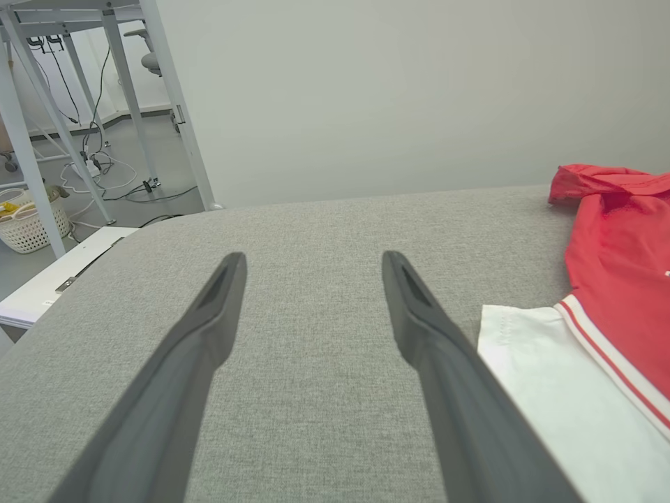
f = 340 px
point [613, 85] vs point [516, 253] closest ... Point [516, 253]
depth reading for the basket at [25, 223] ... 1035 mm
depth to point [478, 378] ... 67 mm
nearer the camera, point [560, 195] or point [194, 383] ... Point [194, 383]
